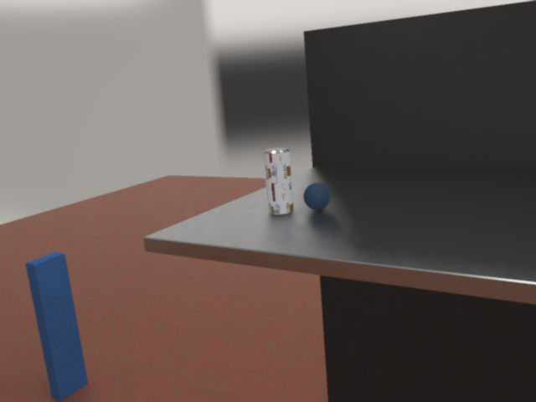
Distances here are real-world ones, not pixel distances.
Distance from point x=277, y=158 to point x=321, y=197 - 4.7 in
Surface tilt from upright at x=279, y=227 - 90 deg
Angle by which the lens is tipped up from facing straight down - 77 deg
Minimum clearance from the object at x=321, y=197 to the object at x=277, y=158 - 0.9 in
